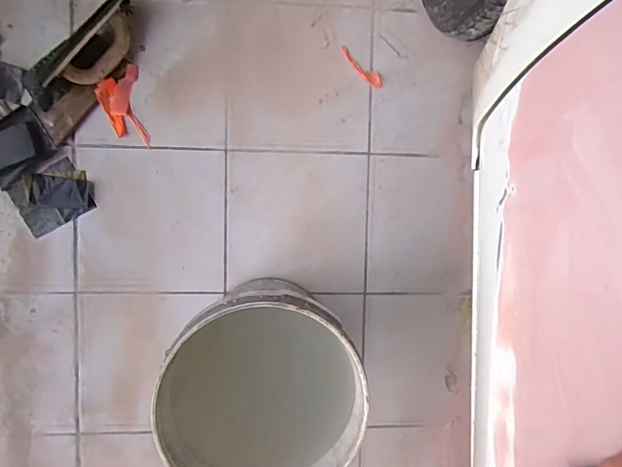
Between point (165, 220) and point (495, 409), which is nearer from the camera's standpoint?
point (495, 409)

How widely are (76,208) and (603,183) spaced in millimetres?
872

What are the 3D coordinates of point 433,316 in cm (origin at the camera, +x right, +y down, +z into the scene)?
(27.8, 19.0, 95.4)

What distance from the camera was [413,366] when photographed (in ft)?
3.166

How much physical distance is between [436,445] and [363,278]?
44.1cm

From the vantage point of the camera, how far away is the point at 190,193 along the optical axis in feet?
2.899

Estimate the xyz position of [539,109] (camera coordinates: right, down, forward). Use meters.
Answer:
(0.244, -0.132, 0.448)

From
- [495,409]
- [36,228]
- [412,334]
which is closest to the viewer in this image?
[495,409]

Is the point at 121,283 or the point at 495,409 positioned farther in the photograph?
the point at 121,283

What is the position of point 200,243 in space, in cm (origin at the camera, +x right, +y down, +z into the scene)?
(-23.7, 2.2, 89.9)

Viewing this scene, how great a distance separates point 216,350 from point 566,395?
0.545 meters

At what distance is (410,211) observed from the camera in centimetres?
94.0

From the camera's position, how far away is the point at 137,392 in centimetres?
90.7

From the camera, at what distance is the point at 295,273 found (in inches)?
35.62

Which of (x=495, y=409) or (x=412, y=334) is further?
(x=412, y=334)

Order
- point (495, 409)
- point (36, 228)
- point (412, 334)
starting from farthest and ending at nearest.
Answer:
point (412, 334), point (36, 228), point (495, 409)

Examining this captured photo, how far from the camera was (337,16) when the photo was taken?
35.25 inches

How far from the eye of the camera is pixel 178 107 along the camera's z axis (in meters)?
0.860

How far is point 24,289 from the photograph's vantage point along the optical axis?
846 millimetres

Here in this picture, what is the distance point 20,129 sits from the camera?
802mm

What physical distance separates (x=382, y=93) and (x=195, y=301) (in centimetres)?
60.5

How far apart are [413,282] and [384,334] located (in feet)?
0.441

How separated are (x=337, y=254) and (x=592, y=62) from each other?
61.6 cm
